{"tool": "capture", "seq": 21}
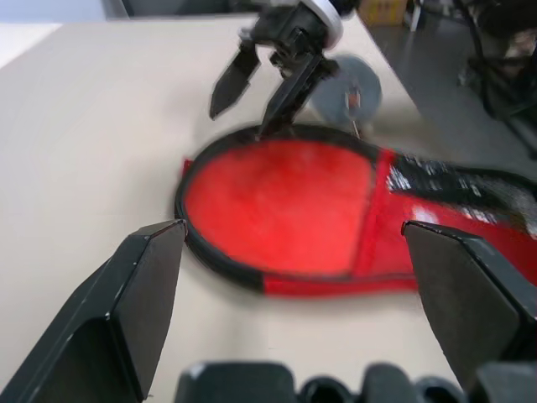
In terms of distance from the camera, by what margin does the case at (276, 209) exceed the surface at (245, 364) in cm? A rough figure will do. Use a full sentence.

The extra depth of the case at (276, 209) over the surface at (245, 364) is 20 centimeters.

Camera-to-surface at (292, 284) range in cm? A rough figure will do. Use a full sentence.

The distance between the lens and the surface at (292, 284) is 20 centimeters.

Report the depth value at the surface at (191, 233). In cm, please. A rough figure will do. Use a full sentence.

The surface at (191, 233) sits 23 centimeters from the camera.

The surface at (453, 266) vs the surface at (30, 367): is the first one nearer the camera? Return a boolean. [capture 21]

false

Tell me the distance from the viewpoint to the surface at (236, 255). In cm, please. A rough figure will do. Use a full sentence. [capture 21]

The distance between the lens and the surface at (236, 255) is 22 centimeters.

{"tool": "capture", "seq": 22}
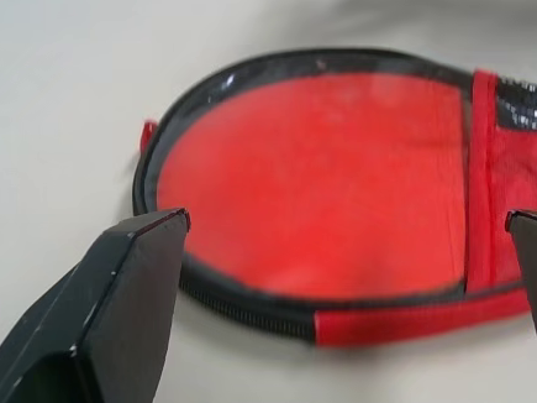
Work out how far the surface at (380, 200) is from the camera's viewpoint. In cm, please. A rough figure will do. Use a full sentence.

Seen from the camera, the surface at (380, 200) lies at a depth of 21 centimeters.

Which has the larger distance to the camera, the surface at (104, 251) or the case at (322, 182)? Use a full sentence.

From the camera's viewpoint, the farther of the surface at (104, 251) and the case at (322, 182) is the case at (322, 182).

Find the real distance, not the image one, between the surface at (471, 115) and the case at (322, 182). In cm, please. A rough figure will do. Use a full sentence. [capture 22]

The actual distance between the surface at (471, 115) and the case at (322, 182) is close to 9 centimeters.

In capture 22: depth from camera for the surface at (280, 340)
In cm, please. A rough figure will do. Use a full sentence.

The estimated depth of the surface at (280, 340) from the camera is 18 centimeters.

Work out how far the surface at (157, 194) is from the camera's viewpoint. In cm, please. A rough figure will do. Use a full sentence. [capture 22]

The estimated depth of the surface at (157, 194) from the camera is 23 centimeters.

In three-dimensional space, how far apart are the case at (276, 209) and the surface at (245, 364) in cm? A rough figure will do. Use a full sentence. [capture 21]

A straight line from the case at (276, 209) to the surface at (245, 364) would be 20 centimeters long.

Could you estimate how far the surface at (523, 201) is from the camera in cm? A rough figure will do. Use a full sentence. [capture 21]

Seen from the camera, the surface at (523, 201) lies at a depth of 24 centimeters.

